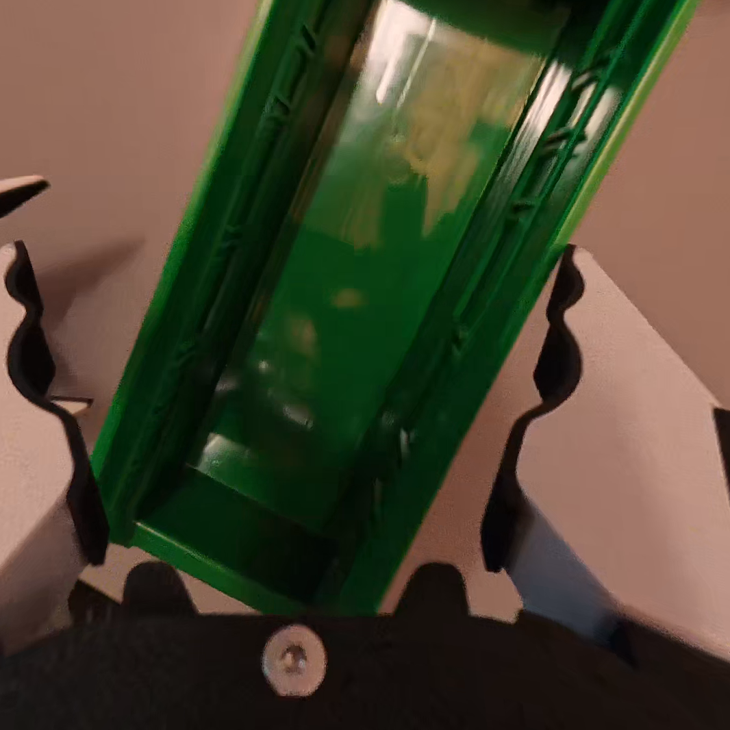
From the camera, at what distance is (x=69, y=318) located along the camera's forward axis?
364mm

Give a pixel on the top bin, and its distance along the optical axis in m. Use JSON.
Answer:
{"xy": [412, 224], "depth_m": 0.259}

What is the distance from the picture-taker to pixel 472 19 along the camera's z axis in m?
0.229

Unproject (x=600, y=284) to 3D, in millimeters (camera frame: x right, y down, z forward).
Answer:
(45, -18, 113)

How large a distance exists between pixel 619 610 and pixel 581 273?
0.221ft

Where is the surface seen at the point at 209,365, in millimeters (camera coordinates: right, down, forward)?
(-74, -3, 253)

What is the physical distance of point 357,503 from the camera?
0.265m

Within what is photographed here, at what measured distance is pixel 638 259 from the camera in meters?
0.341

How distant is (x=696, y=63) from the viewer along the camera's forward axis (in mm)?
309

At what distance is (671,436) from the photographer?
85mm

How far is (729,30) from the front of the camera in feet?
0.995

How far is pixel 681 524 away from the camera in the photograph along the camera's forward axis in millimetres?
75
